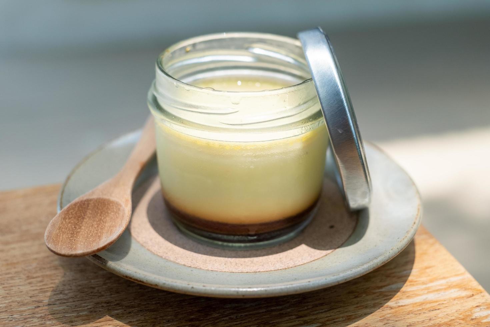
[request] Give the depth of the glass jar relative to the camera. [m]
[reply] About 0.290m.
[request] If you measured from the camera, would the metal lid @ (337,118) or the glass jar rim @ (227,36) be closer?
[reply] The metal lid is in front.
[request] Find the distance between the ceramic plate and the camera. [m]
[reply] Close to 0.277m.
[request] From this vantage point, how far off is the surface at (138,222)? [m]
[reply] Looks like 0.328m.
